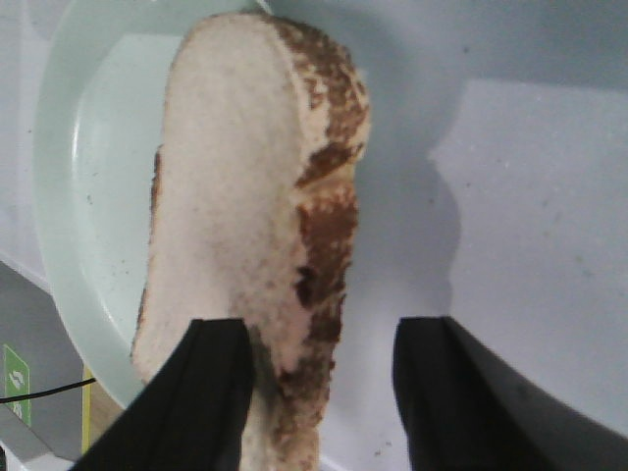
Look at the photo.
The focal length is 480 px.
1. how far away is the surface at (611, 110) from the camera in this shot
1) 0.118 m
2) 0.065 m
1
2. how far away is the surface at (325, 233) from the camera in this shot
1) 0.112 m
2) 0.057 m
1
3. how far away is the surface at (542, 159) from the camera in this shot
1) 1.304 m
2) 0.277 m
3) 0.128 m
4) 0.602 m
3
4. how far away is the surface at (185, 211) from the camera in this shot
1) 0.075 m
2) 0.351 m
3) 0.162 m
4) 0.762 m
3
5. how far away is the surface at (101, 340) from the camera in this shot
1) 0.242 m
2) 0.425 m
1
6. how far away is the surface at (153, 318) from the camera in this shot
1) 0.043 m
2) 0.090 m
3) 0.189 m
3
